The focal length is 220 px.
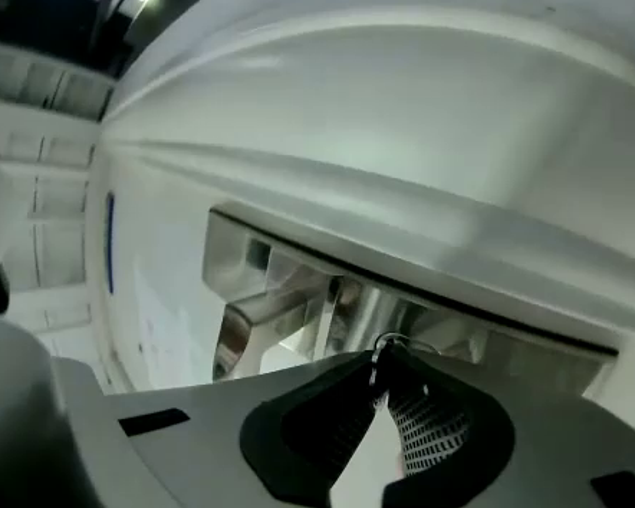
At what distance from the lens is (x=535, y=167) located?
5.4 cm

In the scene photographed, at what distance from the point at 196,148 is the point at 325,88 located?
12.8 cm

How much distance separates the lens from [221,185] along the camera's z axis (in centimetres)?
15.4

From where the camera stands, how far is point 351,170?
9.7 cm

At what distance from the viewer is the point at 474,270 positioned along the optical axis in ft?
0.245

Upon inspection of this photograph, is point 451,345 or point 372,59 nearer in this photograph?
point 372,59

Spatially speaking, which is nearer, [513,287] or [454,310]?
[513,287]

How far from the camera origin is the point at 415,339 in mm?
109

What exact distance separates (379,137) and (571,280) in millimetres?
106

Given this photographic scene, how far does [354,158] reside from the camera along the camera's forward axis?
94 mm

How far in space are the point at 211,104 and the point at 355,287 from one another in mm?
168

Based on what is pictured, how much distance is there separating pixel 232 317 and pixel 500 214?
0.132 m

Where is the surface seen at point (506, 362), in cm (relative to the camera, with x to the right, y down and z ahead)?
(9.8, 6.2, 8.2)

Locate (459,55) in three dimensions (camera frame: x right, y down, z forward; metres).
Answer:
(0.052, -0.083, 0.056)

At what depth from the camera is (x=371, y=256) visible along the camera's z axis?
4.91 inches

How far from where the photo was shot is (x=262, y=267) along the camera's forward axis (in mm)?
167

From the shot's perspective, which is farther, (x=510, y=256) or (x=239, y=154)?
(x=239, y=154)

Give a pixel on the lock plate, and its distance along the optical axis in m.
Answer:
(331,309), 0.137 m
